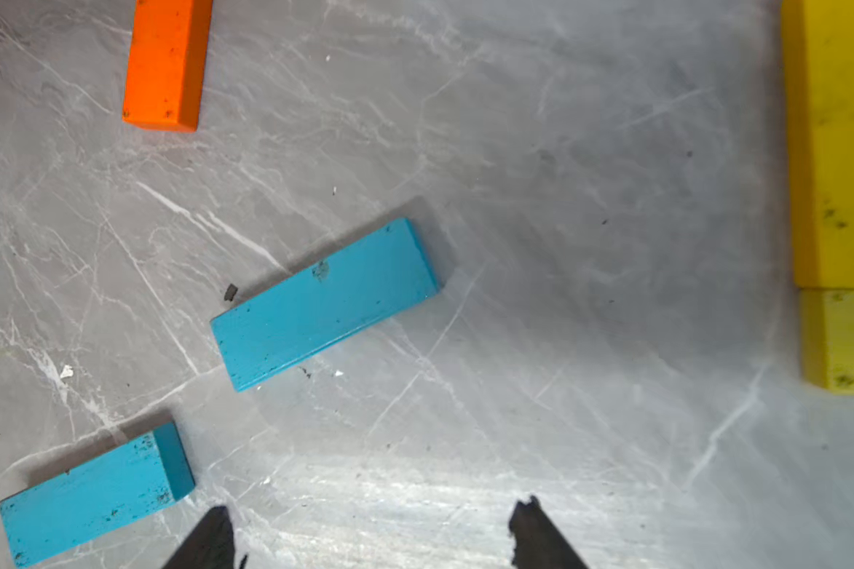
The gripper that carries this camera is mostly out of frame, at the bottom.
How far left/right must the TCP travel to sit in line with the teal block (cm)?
2.0 cm left.
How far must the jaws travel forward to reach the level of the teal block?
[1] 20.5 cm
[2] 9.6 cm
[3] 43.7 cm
[2]
